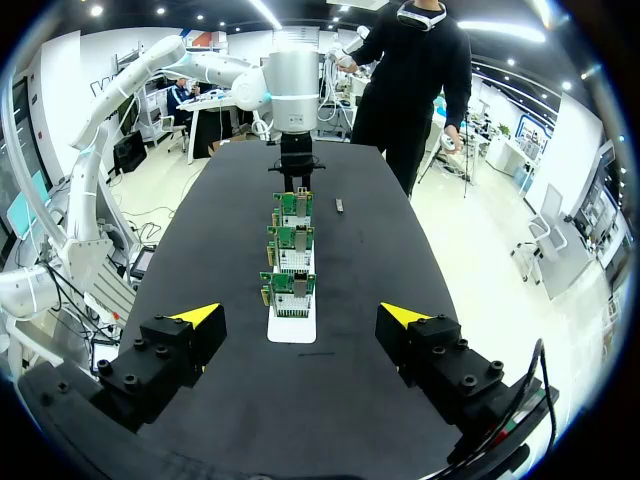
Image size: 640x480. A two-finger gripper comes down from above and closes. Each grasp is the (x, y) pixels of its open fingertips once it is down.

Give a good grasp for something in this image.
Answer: [[253, 280], [322, 284]]

